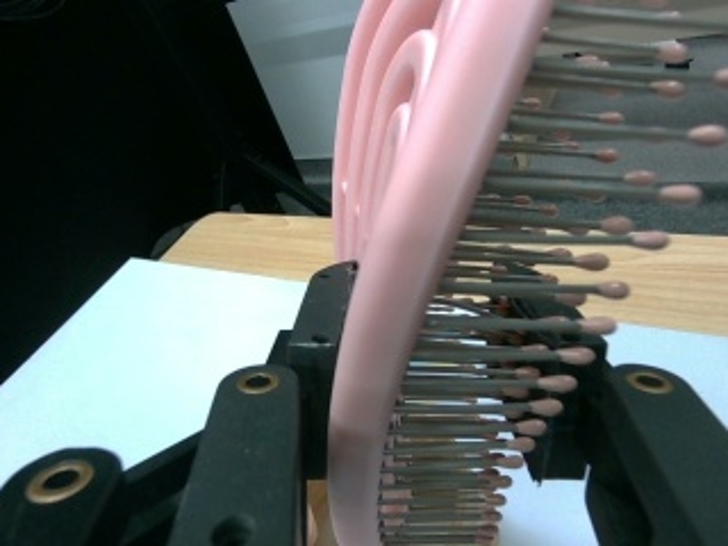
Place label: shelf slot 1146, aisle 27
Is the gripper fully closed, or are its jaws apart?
Jaws apart
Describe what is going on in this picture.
A pink hairbrush with grey, round-tipped bristles stands between the black jaws of a gripper. Behind it are a white sheet and a light wood-look tabletop. The upper left of the background is very dark.
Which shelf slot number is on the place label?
The label gives shelf slot 1146.
What's the camera's distance to the pink hairbrush at <419, 228>? In centimetres, please.
around 5.3 cm
I want to know how far the point at <585, 469> is from the camera. In centimetres, please.
around 8.2 cm
How far back from the lens is the point at <64, 42>? In centimetres, please.
around 113.7 cm
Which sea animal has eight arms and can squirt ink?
An octopus
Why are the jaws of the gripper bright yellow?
The gripper's jaws are not yellow; they are black.
